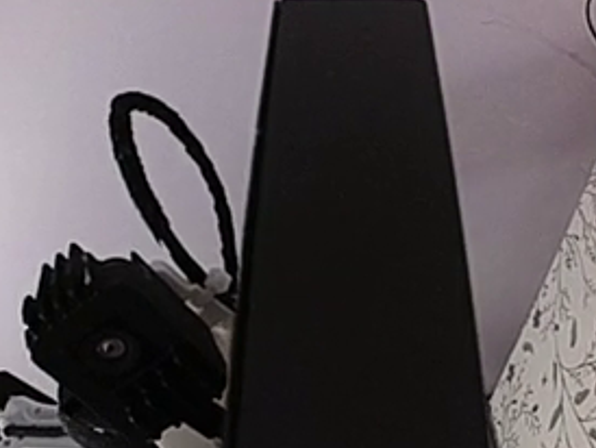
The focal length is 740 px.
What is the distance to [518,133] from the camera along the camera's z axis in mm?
655

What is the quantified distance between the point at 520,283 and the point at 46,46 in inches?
20.19

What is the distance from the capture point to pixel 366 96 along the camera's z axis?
101 millimetres

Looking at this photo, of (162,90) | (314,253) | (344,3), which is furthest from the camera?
(162,90)

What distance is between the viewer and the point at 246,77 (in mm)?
650

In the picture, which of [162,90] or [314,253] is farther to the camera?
[162,90]

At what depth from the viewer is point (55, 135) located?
683mm

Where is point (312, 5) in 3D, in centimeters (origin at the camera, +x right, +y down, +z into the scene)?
(0.2, -3.6, 11.9)

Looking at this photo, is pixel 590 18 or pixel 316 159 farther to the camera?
pixel 590 18

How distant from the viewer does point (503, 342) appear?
0.75m

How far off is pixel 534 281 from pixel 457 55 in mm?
246

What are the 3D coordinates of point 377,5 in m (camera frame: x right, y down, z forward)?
(0.013, -0.036, 0.118)

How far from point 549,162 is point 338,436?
645 mm

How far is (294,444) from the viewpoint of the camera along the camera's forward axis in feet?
0.22

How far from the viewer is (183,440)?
291 millimetres

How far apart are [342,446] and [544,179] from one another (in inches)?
25.57

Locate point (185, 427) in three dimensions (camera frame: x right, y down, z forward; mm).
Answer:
(-45, 81, 287)

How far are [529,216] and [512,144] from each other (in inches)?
3.01

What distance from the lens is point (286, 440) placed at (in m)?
0.07

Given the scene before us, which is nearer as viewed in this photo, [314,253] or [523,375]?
[314,253]

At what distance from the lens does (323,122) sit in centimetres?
9.7

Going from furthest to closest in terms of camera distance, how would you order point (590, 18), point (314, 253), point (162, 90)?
point (162, 90)
point (590, 18)
point (314, 253)
